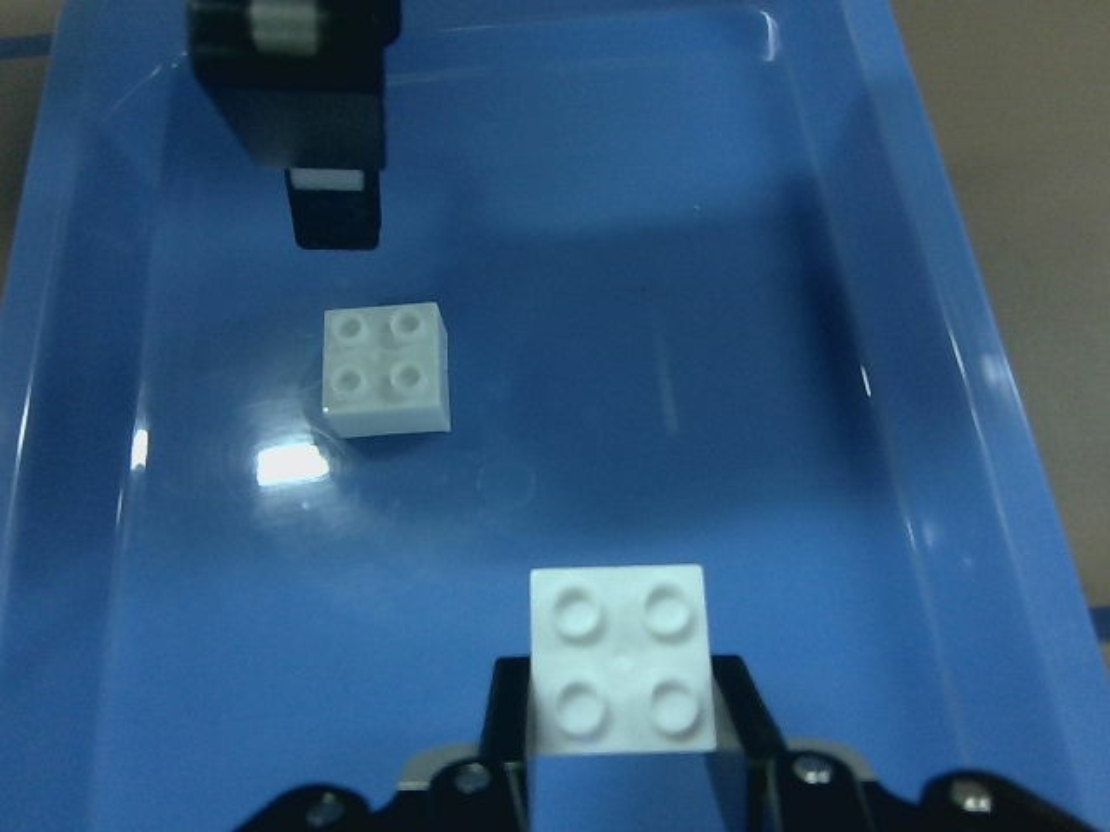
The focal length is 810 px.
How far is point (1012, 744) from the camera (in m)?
0.187
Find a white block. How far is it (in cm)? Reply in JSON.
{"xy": [621, 671], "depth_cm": 14.0}
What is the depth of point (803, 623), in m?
0.213
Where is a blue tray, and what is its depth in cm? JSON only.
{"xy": [677, 221], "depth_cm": 26.0}
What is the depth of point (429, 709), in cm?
20.6
